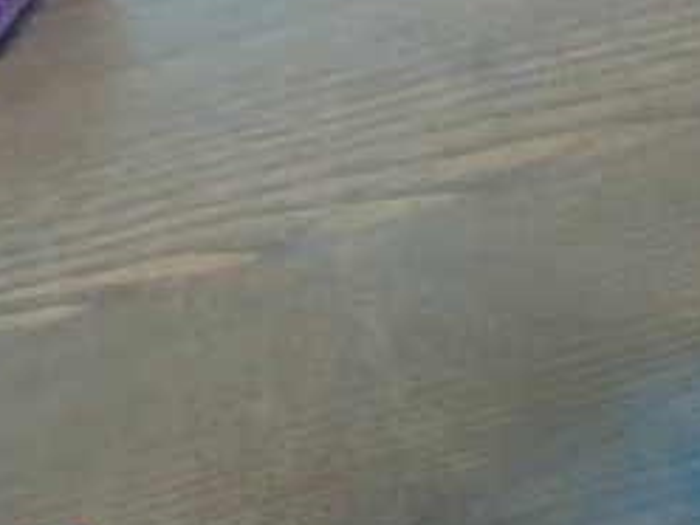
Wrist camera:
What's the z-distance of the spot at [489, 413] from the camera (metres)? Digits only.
0.255

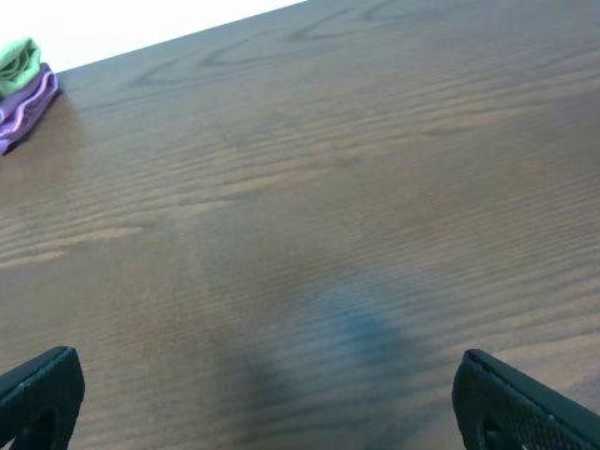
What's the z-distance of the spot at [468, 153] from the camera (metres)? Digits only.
0.323

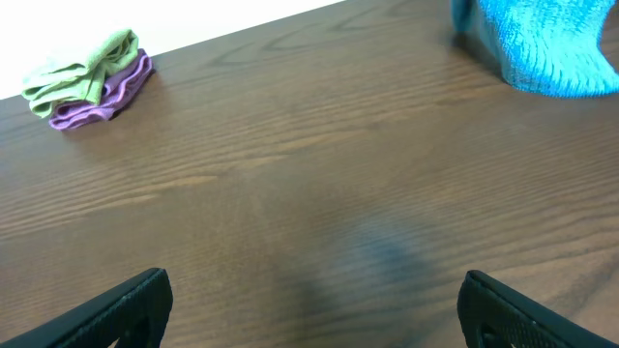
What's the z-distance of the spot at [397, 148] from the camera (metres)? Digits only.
0.300

